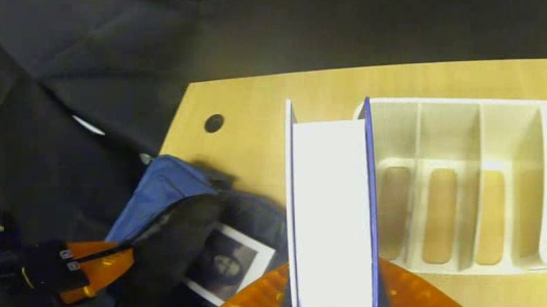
Operator: How much distance separates the camera from the spot at pixel x=156, y=92 (centimetres)? Round it. Leave out the unit.
Robot: 89
Operator: How much distance separates the camera from the bookshelf near x=488, y=186 (centimetres)? Round it. Leave out the unit.
Robot: 46
Operator: Which has the larger depth value, the spot at pixel x=518, y=48 or the spot at pixel x=120, y=84?
Robot: spot at pixel x=120, y=84
